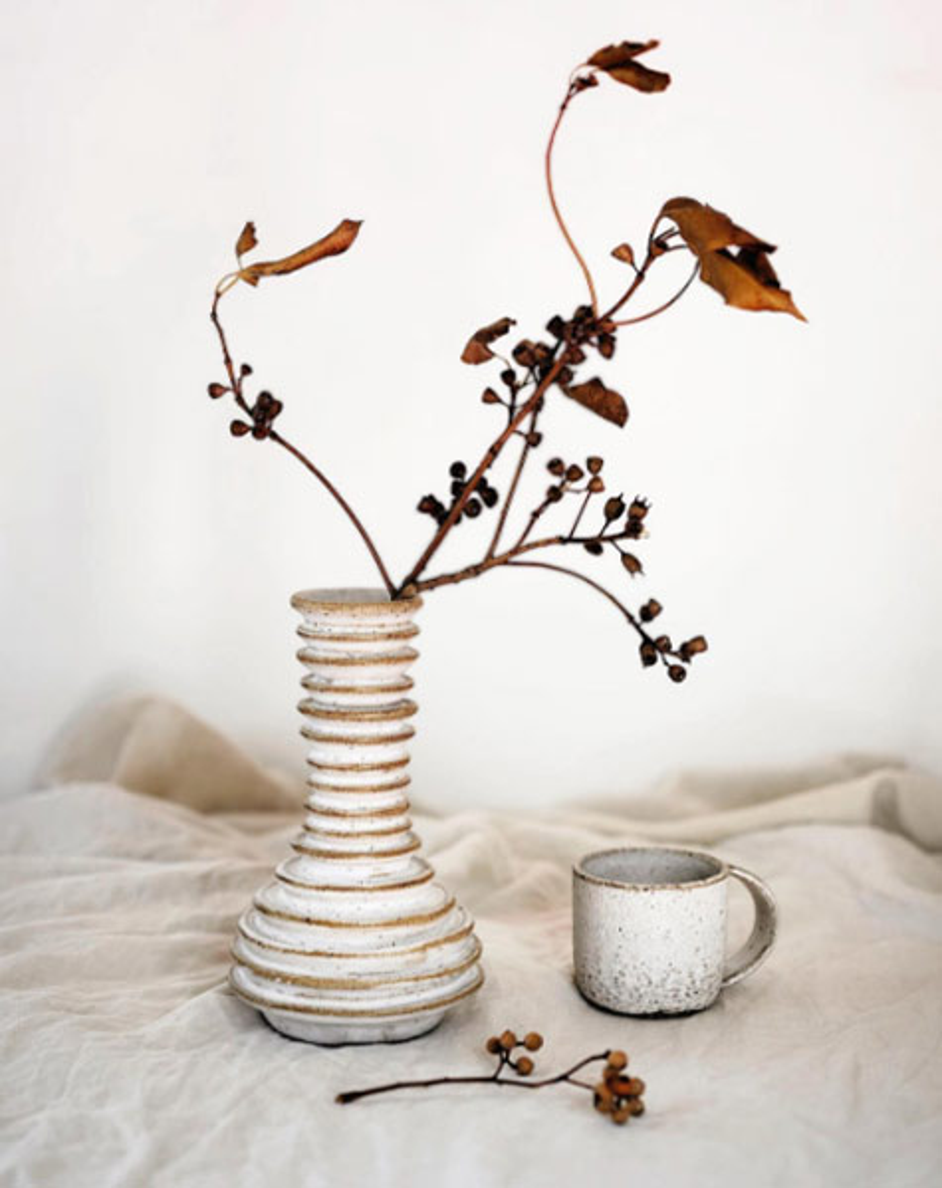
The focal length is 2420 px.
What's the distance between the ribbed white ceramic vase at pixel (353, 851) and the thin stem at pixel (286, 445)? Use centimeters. Somewhere around 21 centimetres.
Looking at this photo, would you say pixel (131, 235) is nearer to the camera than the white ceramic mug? No.
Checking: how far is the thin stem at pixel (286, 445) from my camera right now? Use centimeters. About 120 centimetres.
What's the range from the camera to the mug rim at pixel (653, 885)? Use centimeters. Close to 122 centimetres.
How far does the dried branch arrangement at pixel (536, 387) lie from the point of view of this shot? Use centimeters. That's 120 centimetres.
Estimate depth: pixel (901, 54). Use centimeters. 164 centimetres.
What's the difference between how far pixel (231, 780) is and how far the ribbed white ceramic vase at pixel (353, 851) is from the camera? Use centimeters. My estimate is 42 centimetres.
